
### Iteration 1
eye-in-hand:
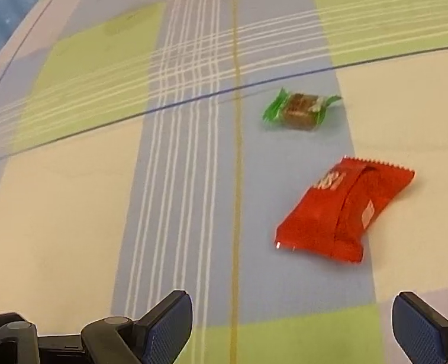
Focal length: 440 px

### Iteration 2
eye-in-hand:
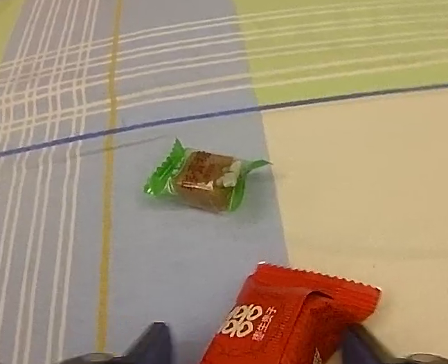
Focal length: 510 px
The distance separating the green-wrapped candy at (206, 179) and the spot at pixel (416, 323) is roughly 96mm.
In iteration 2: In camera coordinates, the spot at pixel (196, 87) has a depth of 258mm.
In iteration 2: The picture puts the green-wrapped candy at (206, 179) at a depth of 203mm.
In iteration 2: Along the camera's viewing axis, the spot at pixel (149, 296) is 188mm out.
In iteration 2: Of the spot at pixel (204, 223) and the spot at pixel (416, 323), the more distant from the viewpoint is the spot at pixel (204, 223).
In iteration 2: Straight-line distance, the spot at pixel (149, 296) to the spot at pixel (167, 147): 74mm.
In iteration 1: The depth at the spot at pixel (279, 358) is 197mm.
